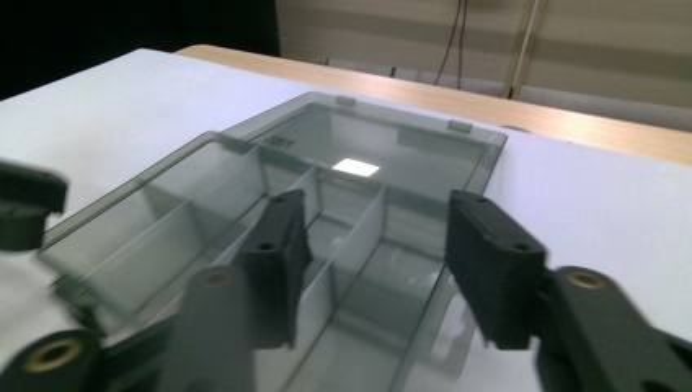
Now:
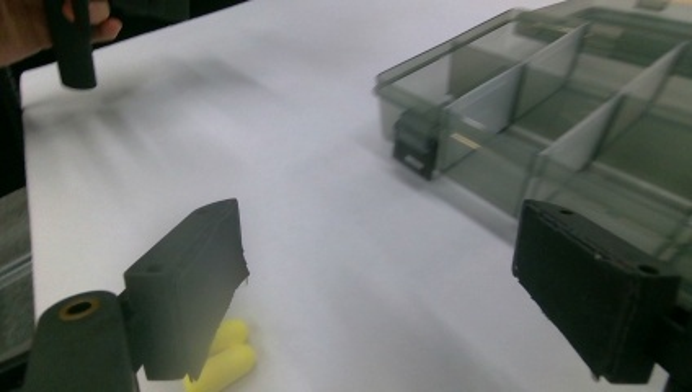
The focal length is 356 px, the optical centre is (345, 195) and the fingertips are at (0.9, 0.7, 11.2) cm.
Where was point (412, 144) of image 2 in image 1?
[70, 309]
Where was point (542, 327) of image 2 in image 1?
out of view
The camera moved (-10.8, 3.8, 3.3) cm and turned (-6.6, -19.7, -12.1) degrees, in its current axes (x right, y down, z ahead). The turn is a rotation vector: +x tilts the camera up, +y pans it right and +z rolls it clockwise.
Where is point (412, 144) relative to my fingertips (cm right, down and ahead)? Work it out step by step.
Match in image 1: (70, 309)
Lens distortion: small
With the camera's turn undone = (70, 309) rotated by (6.6, 19.7, 12.1) degrees = (222, 213)
Parallax in x = 222 - 412 = -190 px
Pixels from centre = 222 - 345 = -123 px
Depth = (focal length * move right - pixels from centre * move ahead) / parallax = (356 * (-10.8) - (-123) * 3.3) / (-190) = (-3844.8 - (-405.9)) / (-190) = -3438.9 / (-190) = 18.1 cm
Right of the camera = (x - centre x) * depth / focal length = (412 - 345) * 18.1 / 356 = 3.4 cm
Down from the camera = (y - centre y) * depth / focal length = (144 - 195) * 18.1 / 356 = -2.6 cm
Offset = (right, down, depth) - fingertips = (3.4, -2.6, 18.1) - (0.9, 0.7, 11.2) = (2.5, -3.3, 6.9) cm
Would the fingertips close on that exact spot? no
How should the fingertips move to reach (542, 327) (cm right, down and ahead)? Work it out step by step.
Match in image 1: out of view, so can't triangulate
Estimated depth ≈ 13.1 cm
Right of the camera = (x - centre x) * depth / focal length = (542 - 345) * 13.1 / 356 = 7.2 cm
Down from the camera = (y - centre y) * depth / focal length = (327 - 195) * 13.1 / 356 = 4.9 cm
Offset = (right, down, depth) - fingertips = (7.2, 4.9, 13.1) - (0.9, 0.7, 11.2) = (6.3, 4.2, 1.9) cm
Would the fingertips close on that exact spot? no
